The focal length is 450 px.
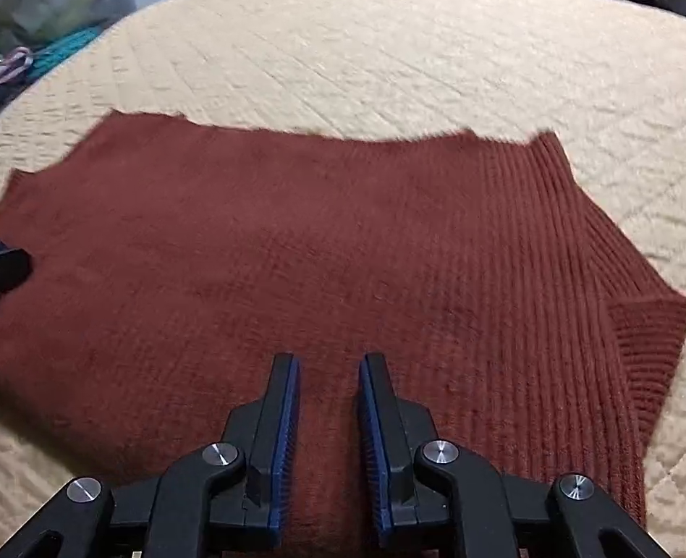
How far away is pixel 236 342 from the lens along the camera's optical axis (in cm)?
13.8

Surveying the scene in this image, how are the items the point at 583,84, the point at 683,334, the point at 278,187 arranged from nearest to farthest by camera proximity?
the point at 683,334 < the point at 278,187 < the point at 583,84

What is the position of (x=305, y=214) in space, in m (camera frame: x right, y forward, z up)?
(-0.016, 0.182, 0.026)

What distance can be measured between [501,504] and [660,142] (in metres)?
0.26

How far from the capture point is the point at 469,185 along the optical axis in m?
0.18

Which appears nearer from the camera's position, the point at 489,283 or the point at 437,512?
the point at 437,512

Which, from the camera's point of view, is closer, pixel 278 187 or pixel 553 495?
pixel 553 495

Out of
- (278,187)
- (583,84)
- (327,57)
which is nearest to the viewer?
(278,187)

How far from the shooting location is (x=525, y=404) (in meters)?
0.11

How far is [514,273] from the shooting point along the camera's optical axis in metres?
0.14

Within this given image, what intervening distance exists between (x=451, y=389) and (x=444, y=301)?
0.103 ft

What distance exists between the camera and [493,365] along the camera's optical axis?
124 millimetres

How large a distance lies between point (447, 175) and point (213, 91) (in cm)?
21.5

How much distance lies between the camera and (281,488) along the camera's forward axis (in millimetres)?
75

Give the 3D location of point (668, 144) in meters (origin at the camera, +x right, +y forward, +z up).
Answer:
(0.204, 0.212, 0.079)

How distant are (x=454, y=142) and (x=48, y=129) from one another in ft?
1.18

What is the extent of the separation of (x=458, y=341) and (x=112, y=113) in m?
0.28

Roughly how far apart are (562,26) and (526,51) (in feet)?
0.32

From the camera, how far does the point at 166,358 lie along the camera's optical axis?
0.13 metres

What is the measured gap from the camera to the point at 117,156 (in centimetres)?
23.9

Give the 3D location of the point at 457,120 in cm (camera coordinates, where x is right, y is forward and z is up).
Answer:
(6.8, 24.2, 9.1)

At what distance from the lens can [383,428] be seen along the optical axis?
8.7 cm

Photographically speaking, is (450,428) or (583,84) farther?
(583,84)
